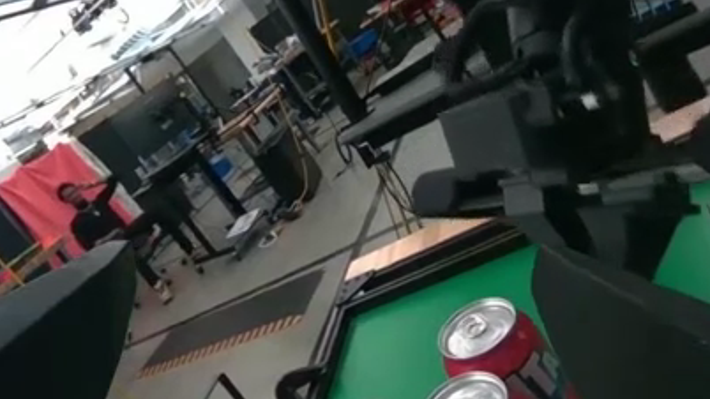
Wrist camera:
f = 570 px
Relative to the camera, the spot at pixel (9,246) sits at a depth of 4.17 metres.
Of the spot at pixel (301,311) and the spot at pixel (339,226), nearest the camera position is the spot at pixel (301,311).
The z-distance from the camera to the spot at pixel (159,357) is 3.70 metres.
